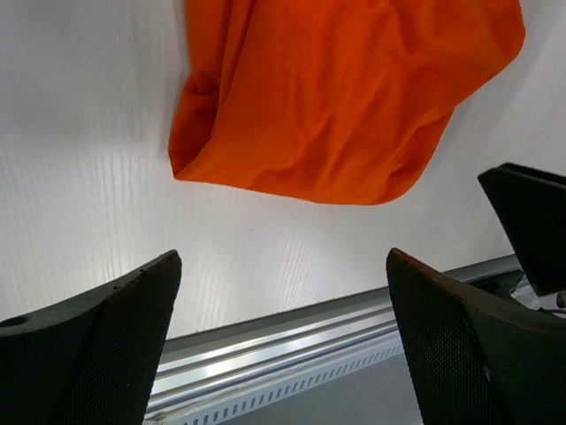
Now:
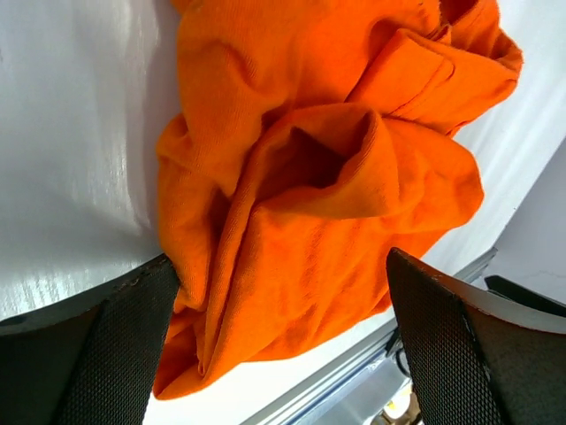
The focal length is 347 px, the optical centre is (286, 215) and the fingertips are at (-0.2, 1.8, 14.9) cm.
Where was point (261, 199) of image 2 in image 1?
out of view
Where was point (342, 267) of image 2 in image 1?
[363, 86]
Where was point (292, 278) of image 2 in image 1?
[308, 71]
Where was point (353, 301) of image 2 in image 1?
[375, 137]
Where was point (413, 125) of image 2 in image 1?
out of view
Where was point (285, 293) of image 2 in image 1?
[301, 88]
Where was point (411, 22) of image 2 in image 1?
out of view
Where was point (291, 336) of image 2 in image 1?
[309, 163]
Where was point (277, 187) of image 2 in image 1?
out of view
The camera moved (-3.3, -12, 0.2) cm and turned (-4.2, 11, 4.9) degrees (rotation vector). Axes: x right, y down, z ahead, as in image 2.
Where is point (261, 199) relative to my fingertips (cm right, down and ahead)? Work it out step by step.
Match in image 1: out of view, so can't triangulate
Estimated depth ≈ 13.1 cm
Right of the camera = (x - centre x) × depth / focal length = (261 - 286) × 13.1 / 347 = -0.9 cm
Down from the camera = (y - centre y) × depth / focal length = (199 - 215) × 13.1 / 347 = -0.6 cm
From the fingertips = (right, down, depth) - fingertips = (-0.9, -0.6, 13.1) - (-0.2, 1.8, 14.9) = (-0.7, -2.4, -1.8) cm
Is that point where the fingertips would close? no
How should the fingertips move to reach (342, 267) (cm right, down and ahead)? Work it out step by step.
Match in image 1: (363, 86)
Lens distortion: small
Without the rotation = (363, 86) rotated by (4.2, -11, -4.9) degrees = (284, 56)
Parallax in y = 56 - 267 = -211 px
Pixels from centre = 56 - 215 = -159 px
Depth = (focal length × move down - pixels from centre × move ahead) / parallax = (347 × (-12) - (-159) × 0.2) / (-211) = (-4164 - (-31.8)) / (-211) = -4132.2 / (-211) = 19.6 cm
Right of the camera = (x - centre x) × depth / focal length = (342 - 286) × 19.6 / 347 = 3.2 cm
Down from the camera = (y - centre y) × depth / focal length = (267 - 215) × 19.6 / 347 = 2.9 cm
From the fingertips = (right, down, depth) - fingertips = (3.2, 2.9, 19.6) - (-0.2, 1.8, 14.9) = (3.4, 1.1, 4.7) cm
Is that point where the fingertips would close? no
